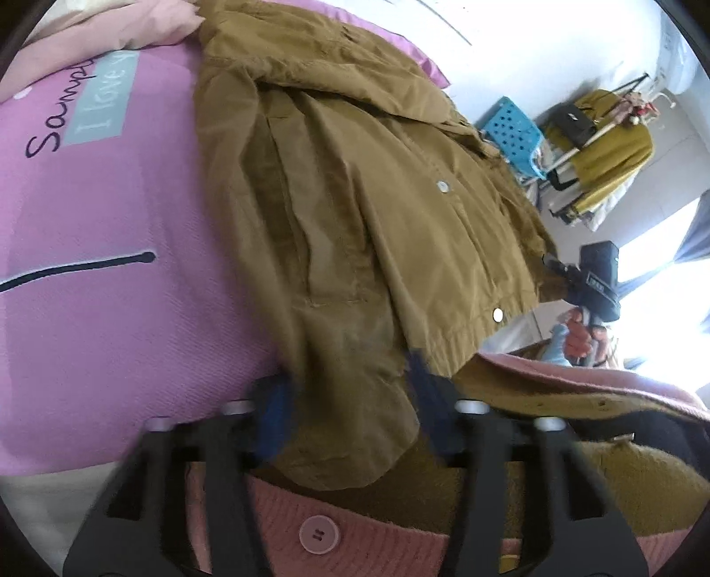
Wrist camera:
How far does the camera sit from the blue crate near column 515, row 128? Roughly 73.9 cm.
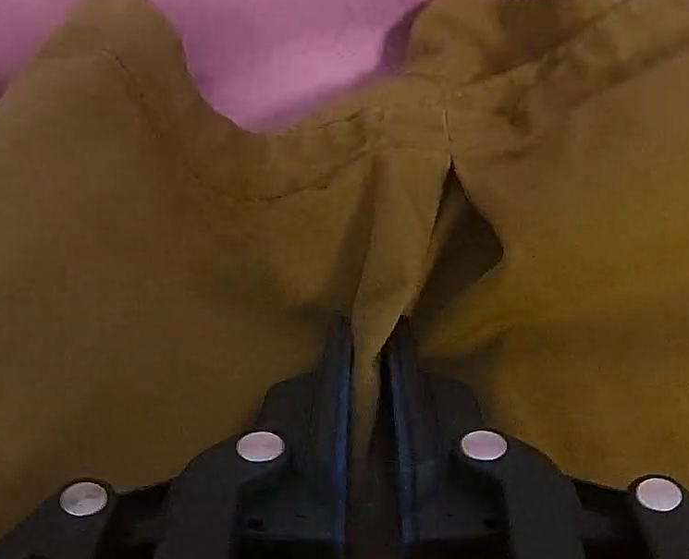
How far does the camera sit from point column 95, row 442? Roughly 10.1 cm.
